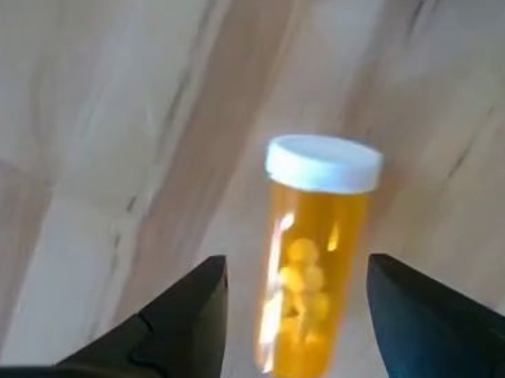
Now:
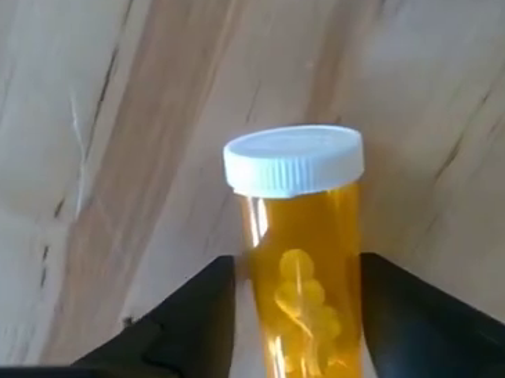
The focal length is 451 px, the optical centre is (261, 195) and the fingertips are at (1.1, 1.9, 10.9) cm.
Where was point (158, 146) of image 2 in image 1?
[219, 149]
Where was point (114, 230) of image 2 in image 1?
[178, 221]
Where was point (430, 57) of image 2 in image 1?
[447, 76]
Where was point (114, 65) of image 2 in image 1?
[184, 84]
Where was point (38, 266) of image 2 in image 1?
[109, 253]
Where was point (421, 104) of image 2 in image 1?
[437, 114]
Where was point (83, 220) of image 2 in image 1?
[152, 213]
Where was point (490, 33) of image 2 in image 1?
[494, 57]
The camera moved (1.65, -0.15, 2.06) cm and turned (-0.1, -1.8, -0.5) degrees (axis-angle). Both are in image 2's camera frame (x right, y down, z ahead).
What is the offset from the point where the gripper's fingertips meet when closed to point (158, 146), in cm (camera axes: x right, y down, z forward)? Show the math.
Same point in image 1: (219, 149)
Lens distortion: small
With the camera's turn undone = (219, 149) rotated by (0.1, 1.8, 0.5) degrees = (234, 148)
Shift in x = 234 − 158 = 76 px
Pixels from centre = 234 − 261 = -27 px
Depth = (focal length × move right − pixels from centre × move ahead) / shift = (451 × 1.65 − (-27) × 2.06) / 76 = (744.15 − (-55.62)) / 76 = 799.77 / 76 = 10.5 cm
Right of the camera = (x − centre x) × depth / focal length = (158 − 261) × 10.5 / 451 = -2.4 cm
Down from the camera = (y − centre y) × depth / focal length = (146 − 195) × 10.5 / 451 = -1.1 cm
From the fingertips = (right, down, depth) − fingertips = (-2.4, -1.1, 10.5) − (1.1, 1.9, 10.9) = (-3.5, -3.0, -0.4) cm
Is that point where the fingertips would close? no
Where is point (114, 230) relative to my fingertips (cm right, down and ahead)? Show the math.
Same point in image 1: (178, 221)
Lens distortion: small
With the camera's turn undone = (178, 221) rotated by (0.1, 1.8, 0.5) degrees = (192, 219)
Shift in x = 192 − 114 = 78 px
Pixels from centre = 192 − 261 = -69 px
Depth = (focal length × move right − pixels from centre × move ahead) / shift = (451 × 1.65 − (-69) × 2.06) / 78 = (744.15 − (-142.14)) / 78 = 886.29 / 78 = 11.4 cm
Right of the camera = (x − centre x) × depth / focal length = (114 − 261) × 11.4 / 451 = -3.7 cm
Down from the camera = (y − centre y) × depth / focal length = (230 − 195) × 11.4 / 451 = 0.9 cm
From the fingertips = (right, down, depth) − fingertips = (-3.7, 0.9, 11.4) − (1.1, 1.9, 10.9) = (-4.8, -1.0, 0.5) cm
Is that point where the fingertips would close? maybe
